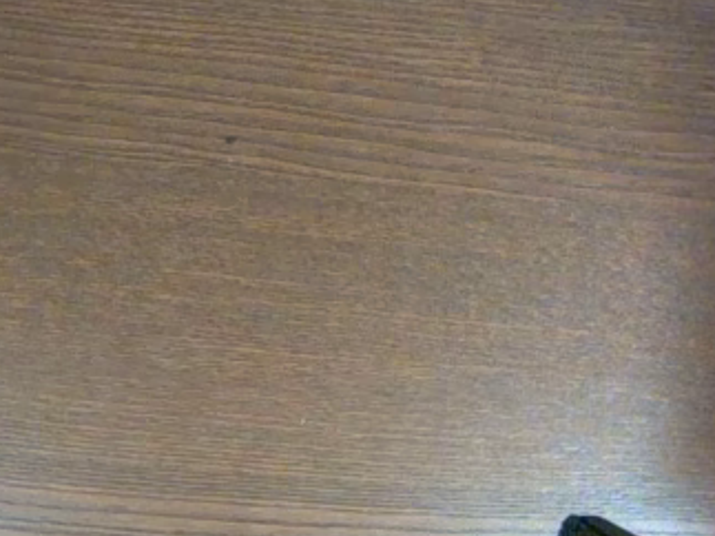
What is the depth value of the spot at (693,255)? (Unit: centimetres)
32 centimetres.

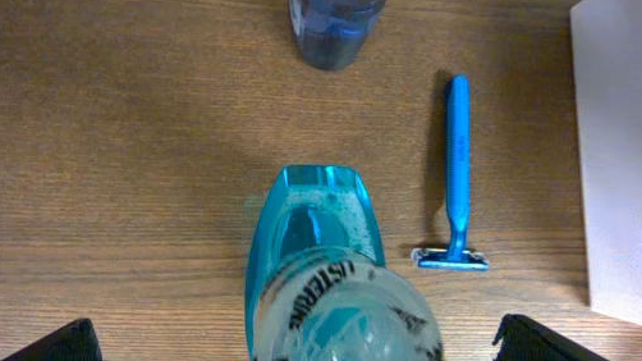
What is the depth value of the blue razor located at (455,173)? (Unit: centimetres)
24 centimetres.

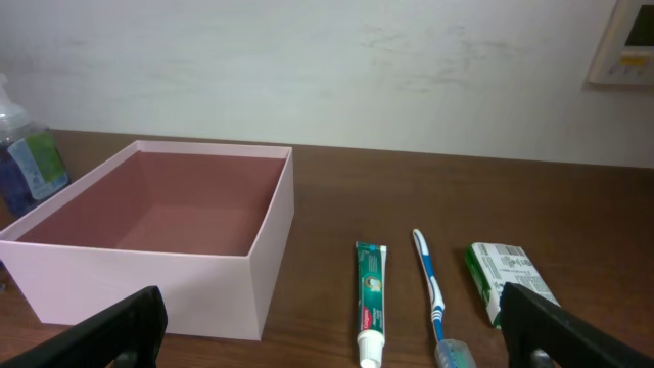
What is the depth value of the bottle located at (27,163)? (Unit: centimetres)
41 centimetres.

